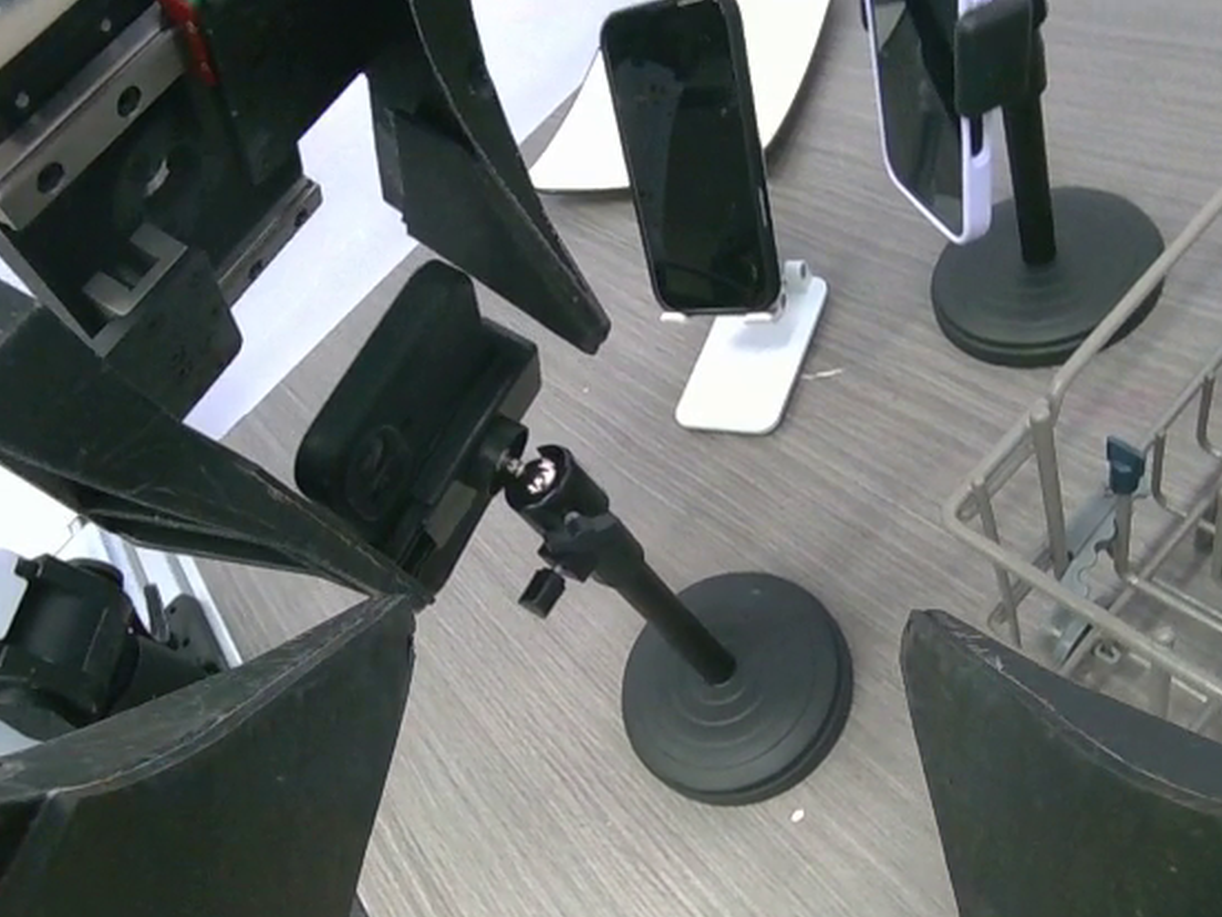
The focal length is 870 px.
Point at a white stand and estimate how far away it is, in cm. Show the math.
Location: (751, 357)
Edges: (721, 431), (794, 262)
Apparent size = √((794 - 721)² + (431 - 262)²) = 184 px
Real size ≈ 11.1 cm
Depth = focal length × real size / apparent size = 870 × 11.1 / 184 = 52.5 cm
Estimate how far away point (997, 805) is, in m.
0.107
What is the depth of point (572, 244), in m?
0.646
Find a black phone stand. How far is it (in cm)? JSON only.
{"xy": [1028, 291], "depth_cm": 43.1}
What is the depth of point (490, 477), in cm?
28.1
